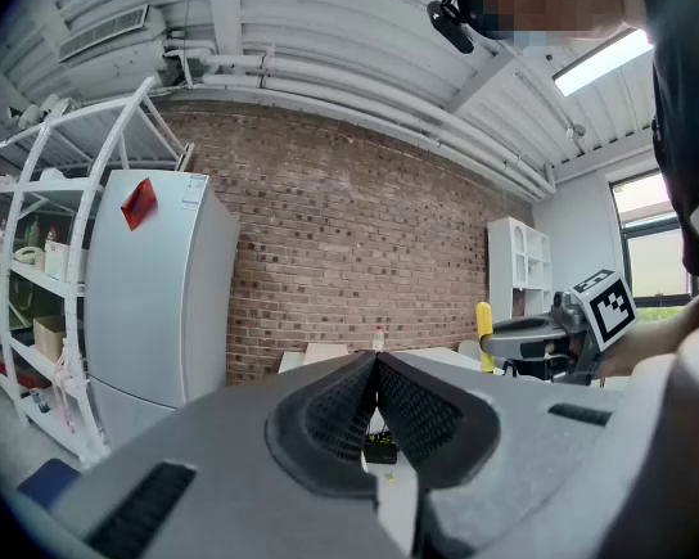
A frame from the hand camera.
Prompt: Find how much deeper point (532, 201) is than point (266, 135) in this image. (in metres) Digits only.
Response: 0.84

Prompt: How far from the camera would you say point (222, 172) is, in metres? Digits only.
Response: 1.12

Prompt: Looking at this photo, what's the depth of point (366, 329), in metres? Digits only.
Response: 1.36

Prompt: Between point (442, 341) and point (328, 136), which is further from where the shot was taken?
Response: point (442, 341)

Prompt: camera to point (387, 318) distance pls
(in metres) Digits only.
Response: 1.40

